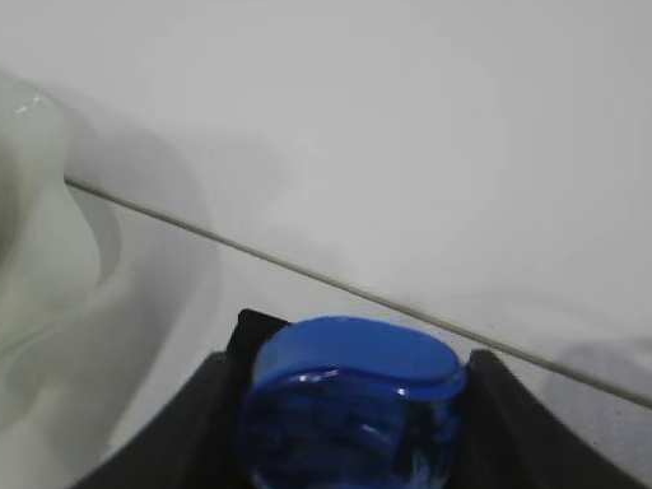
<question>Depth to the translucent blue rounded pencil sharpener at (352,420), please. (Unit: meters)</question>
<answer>0.103m</answer>
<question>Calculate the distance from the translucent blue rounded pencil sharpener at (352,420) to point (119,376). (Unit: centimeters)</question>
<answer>18.3cm</answer>
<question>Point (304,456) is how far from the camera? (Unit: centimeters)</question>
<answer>10.7cm</answer>
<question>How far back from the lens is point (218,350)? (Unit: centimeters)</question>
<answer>27.1cm</answer>
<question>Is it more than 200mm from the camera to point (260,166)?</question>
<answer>yes</answer>
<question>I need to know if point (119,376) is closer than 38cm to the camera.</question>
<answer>yes</answer>
